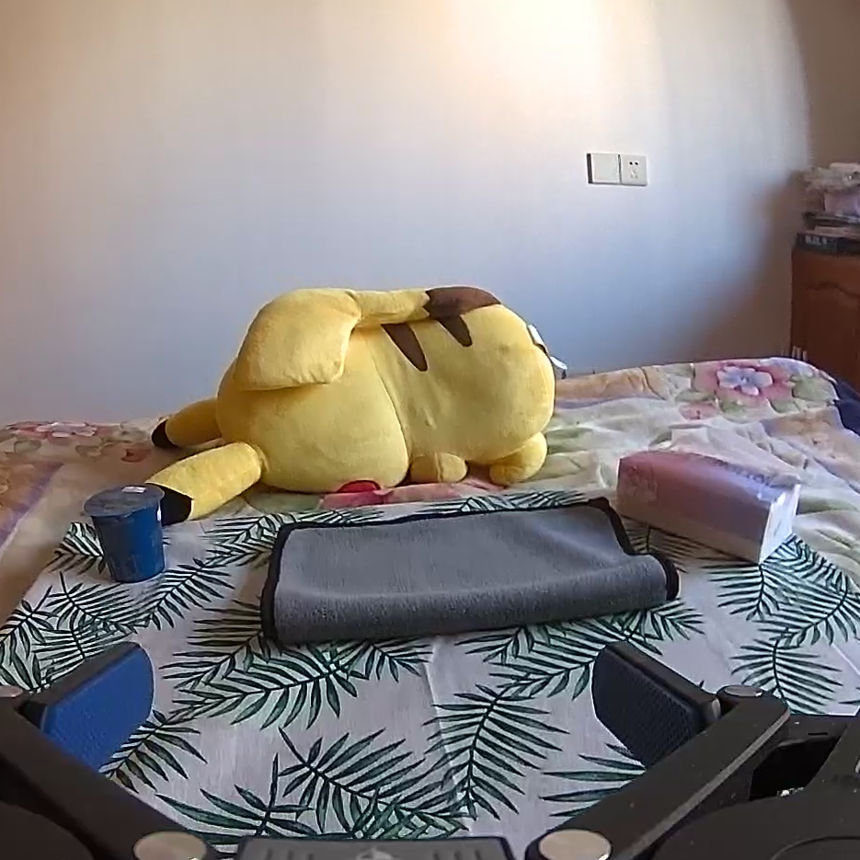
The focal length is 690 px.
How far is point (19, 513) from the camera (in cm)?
65.7
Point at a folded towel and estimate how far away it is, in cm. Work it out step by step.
Pixel: (464, 580)
Endpoints: (264, 589), (656, 555)
Size in the image = √((656 − 264)² + (589 − 555)²) = 393 px
Actual size ≈ 27.3 cm
Depth = focal length × actual size ÷ size in the image = 690 × 27.3 ÷ 393 = 47.9 cm
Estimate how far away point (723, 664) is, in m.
0.38
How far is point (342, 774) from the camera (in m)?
0.32
